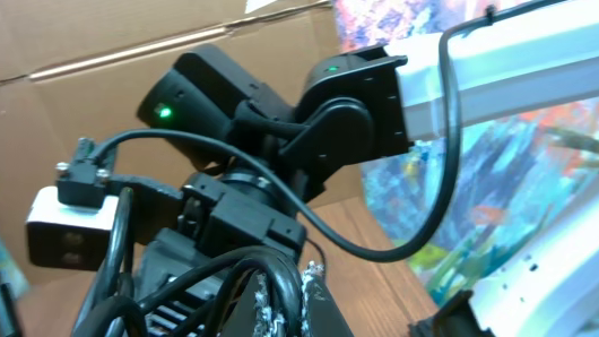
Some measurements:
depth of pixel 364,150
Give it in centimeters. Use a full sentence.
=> Seen from the camera, pixel 364,150 lies at a depth of 22.3 cm.
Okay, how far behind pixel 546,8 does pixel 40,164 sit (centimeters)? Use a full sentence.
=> The additional distance from the camera to pixel 40,164, beyond pixel 546,8, is 53.1 cm.
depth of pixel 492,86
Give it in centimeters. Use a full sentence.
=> Seen from the camera, pixel 492,86 lies at a depth of 21.3 cm.
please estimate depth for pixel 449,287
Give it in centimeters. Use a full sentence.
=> The distance from the camera to pixel 449,287 is 108.6 cm.
